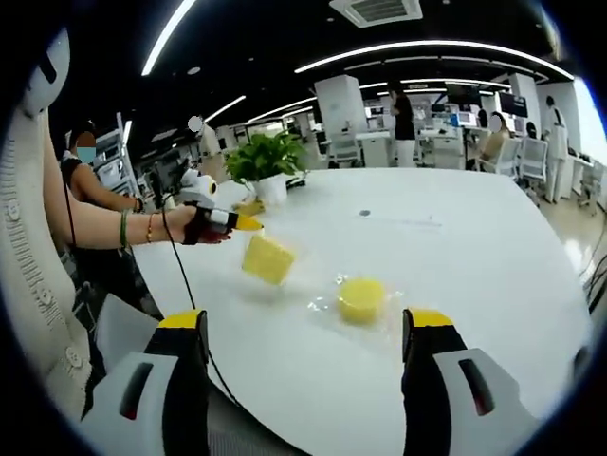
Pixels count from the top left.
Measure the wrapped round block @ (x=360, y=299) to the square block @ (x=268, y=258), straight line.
18.1 centimeters.
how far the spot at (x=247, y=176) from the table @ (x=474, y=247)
86.5 centimeters.
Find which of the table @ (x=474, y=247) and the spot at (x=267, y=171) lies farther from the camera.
The spot at (x=267, y=171).
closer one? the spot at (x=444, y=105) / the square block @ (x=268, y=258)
The square block @ (x=268, y=258).
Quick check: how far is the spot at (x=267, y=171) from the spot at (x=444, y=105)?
640.4 centimeters.
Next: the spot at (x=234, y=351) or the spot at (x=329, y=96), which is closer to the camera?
The spot at (x=234, y=351).
